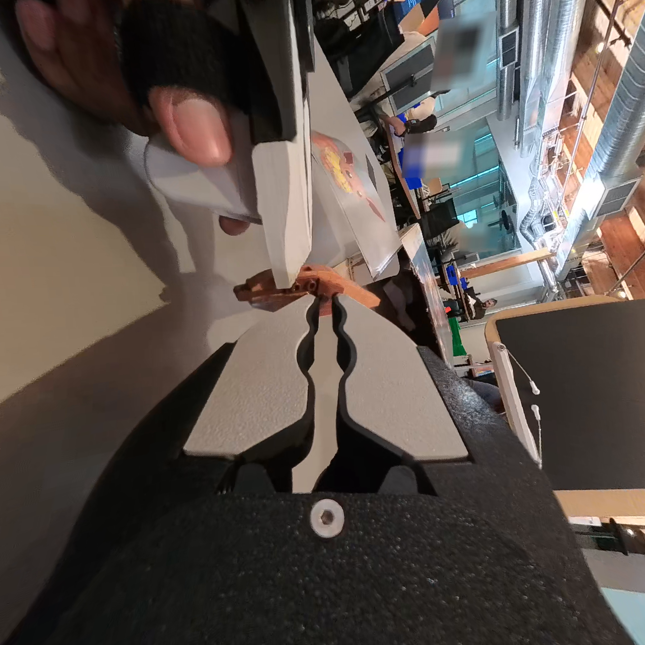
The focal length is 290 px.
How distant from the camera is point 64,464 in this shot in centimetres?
10.5

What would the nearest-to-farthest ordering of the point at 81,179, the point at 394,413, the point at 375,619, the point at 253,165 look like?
the point at 375,619 → the point at 394,413 → the point at 253,165 → the point at 81,179

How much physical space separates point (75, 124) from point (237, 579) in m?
0.185

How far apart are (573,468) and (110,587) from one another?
0.621 m

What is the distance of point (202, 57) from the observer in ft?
0.277

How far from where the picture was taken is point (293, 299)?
0.136m

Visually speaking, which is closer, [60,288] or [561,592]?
[561,592]

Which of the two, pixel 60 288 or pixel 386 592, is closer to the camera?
pixel 386 592

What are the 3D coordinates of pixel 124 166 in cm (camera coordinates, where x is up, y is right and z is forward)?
(8.0, -10.1, 14.9)

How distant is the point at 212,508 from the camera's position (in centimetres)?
5.2

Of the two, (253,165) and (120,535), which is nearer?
(120,535)

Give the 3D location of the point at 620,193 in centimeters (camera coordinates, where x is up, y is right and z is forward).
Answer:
(150.9, 350.3, 330.1)

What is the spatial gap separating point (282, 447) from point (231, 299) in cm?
14.0

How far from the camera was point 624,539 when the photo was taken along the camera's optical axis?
4346mm

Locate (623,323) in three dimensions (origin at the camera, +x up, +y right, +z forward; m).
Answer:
(-0.002, 0.520, 0.489)

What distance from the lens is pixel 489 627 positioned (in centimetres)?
4.0

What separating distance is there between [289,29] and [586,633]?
14.4 centimetres

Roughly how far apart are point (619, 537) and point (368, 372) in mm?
6784

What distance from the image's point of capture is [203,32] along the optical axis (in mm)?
83

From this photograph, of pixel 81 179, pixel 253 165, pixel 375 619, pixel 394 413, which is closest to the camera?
pixel 375 619

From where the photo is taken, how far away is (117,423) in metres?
0.121

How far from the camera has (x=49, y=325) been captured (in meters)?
0.110

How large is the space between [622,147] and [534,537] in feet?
14.771
